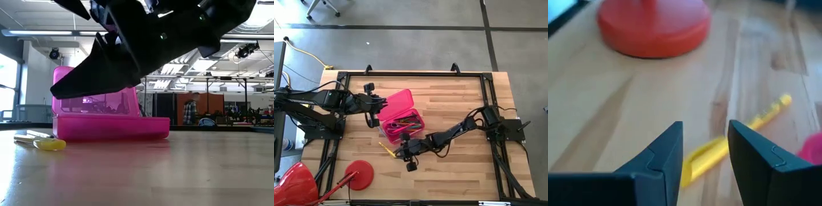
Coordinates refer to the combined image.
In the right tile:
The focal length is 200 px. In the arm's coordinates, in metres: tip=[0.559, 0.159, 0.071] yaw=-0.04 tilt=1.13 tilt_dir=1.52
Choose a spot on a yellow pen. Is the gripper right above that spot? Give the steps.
Yellow pen: at (714, 154)
Going straight down, the gripper lands at: (696, 175)
Error right in the picture ≈ 0.015 m
Error up in the picture ≈ 0.018 m
Picture right, in the arm's axes = (cos(yaw), sin(yaw)) = (cos(-0.04), sin(-0.04)) = (0.999, -0.040)
Picture up, in the arm's axes = (-sin(yaw), cos(yaw)) = (0.040, 0.999)
Move = error right * picture right + error up * picture up = 0.015 * (0.999, -0.040) + 0.018 * (0.040, 0.999) = (0.016, 0.017) m
New position = tip + move = (0.559, 0.159) + (0.016, 0.017) = (0.575, 0.176) m
Distance to move = sqrt(0.016^2 + 0.017^2) = 0.023 m
Lined up (within 0.02 m)? 0.023 >= 0.02, so no
